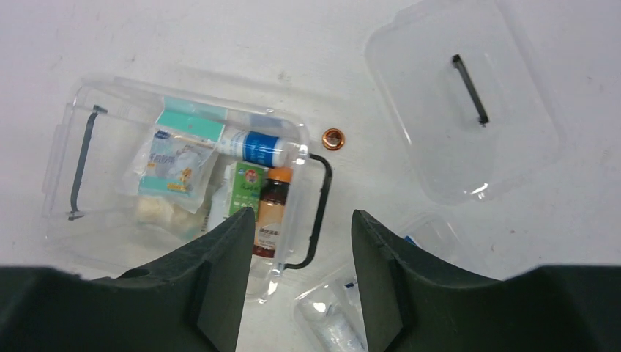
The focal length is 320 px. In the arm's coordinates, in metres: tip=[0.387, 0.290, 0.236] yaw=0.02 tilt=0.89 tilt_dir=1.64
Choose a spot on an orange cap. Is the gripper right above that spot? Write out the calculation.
Orange cap: at (281, 174)
Spot straight below the gripper: (316, 195)
Error right in the image ≈ -0.039 m
Error up in the image ≈ 0.024 m
Image right, in the arm's axes = (cos(yaw), sin(yaw)) = (cos(0.02), sin(0.02)) = (1.000, 0.020)
Image up, in the arm's axes = (-sin(yaw), cos(yaw)) = (-0.020, 1.000)
Move = error right * image right + error up * image up = -0.039 * (1.000, 0.020) + 0.024 * (-0.020, 1.000) = (-0.039, 0.023) m
Target = tip + move = (0.387, 0.290) + (-0.039, 0.023) = (0.348, 0.313) m
Distance to move = sqrt((-0.039)^2 + 0.023^2) = 0.045 m
Lined up (within 0.02 m)? 0.045 >= 0.02, so no
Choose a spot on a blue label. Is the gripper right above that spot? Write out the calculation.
Blue label: at (259, 144)
Spot straight below the gripper: (316, 195)
Error right in the image ≈ -0.057 m
Error up in the image ≈ 0.053 m
Image right, in the arm's axes = (cos(yaw), sin(yaw)) = (cos(0.02), sin(0.02)) = (1.000, 0.020)
Image up, in the arm's axes = (-sin(yaw), cos(yaw)) = (-0.020, 1.000)
Move = error right * image right + error up * image up = -0.057 * (1.000, 0.020) + 0.053 * (-0.020, 1.000) = (-0.058, 0.052) m
Target = tip + move = (0.387, 0.290) + (-0.058, 0.052) = (0.329, 0.342) m
Distance to move = sqrt((-0.058)^2 + 0.052^2) = 0.078 m
Lined up (within 0.02 m)? 0.078 >= 0.02, so no
